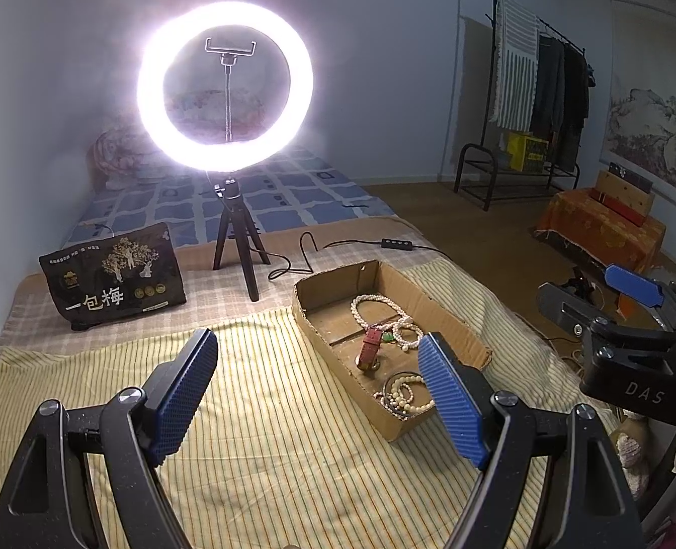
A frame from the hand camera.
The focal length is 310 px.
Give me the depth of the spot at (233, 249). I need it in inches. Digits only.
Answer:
25.2
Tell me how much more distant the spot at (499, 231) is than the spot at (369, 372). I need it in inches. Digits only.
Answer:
47.2
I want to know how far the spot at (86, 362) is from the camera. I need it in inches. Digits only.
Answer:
13.2
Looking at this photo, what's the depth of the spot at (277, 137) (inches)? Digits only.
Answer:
17.0
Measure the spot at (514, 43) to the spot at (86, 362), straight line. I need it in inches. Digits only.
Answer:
97.1
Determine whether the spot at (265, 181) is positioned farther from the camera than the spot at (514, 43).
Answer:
Nope.
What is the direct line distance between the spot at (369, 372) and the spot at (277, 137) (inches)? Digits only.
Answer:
14.4
